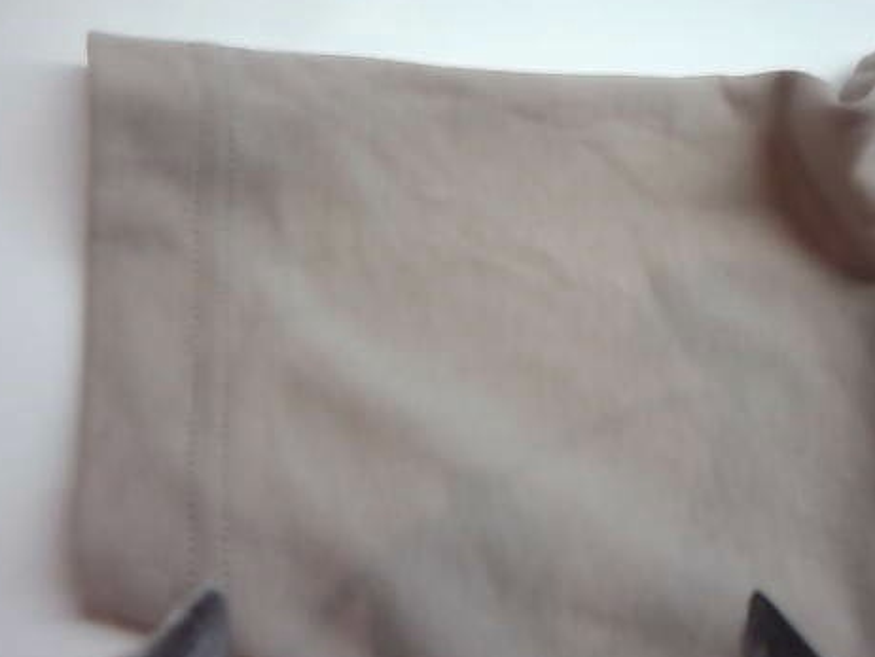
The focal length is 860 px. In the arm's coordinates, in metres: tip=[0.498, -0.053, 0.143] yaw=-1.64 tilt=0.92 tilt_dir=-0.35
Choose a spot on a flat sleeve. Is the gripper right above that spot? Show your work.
Flat sleeve: pixel (489, 334)
Where the gripper would land: (354, 612)
Error right in the image ≈ 0.023 m
Error up in the image ≈ 0.062 m
Image right, in the arm's axes = (cos(yaw), sin(yaw)) = (cos(-1.64), sin(-1.64)) = (-0.069, -0.998)
Image up, in the arm's axes = (-sin(yaw), cos(yaw)) = (0.998, -0.069)
Move = error right × image right + error up × image up = 0.023 × (-0.069, -0.998) + 0.062 × (0.998, -0.069) = (0.060, -0.027) m
New position = tip + move = (0.498, -0.053) + (0.060, -0.027) = (0.558, -0.080) m
Length of the move = √(0.060² + (-0.027)²) = 0.066 m
Lined up (within 0.02 m)? 0.066 ≥ 0.02, so no
